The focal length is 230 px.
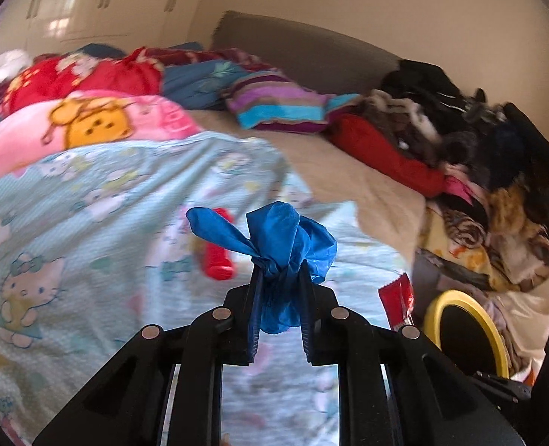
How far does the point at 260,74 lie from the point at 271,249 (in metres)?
0.806

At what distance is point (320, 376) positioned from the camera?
0.623 feet

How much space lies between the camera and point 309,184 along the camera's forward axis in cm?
51.1

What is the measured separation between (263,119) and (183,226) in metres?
0.470

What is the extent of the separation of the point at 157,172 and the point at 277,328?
0.317 metres

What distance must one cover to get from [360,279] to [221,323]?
281mm

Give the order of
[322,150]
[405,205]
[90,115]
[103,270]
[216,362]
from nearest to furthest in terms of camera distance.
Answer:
1. [216,362]
2. [103,270]
3. [90,115]
4. [405,205]
5. [322,150]

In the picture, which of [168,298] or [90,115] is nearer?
[168,298]

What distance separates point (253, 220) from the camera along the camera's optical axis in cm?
12.6

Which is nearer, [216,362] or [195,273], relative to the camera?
[216,362]

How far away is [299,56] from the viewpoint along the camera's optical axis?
132.7 cm

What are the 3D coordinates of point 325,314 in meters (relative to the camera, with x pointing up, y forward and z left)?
(-0.035, 0.081, -0.019)

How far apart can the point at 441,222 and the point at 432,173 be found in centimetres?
20.1

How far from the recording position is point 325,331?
7.3 centimetres

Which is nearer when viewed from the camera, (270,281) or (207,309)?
(270,281)

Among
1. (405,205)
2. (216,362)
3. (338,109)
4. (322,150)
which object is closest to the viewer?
(216,362)

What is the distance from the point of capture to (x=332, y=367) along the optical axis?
201mm

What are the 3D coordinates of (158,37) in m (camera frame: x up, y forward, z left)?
(2.102, 1.749, 1.345)

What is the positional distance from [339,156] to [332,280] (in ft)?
1.807

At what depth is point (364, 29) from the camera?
1173 mm

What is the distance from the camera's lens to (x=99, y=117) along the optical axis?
32.0cm

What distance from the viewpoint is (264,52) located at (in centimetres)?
142.9

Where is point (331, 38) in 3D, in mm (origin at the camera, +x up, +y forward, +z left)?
(1301, 1212, -402)
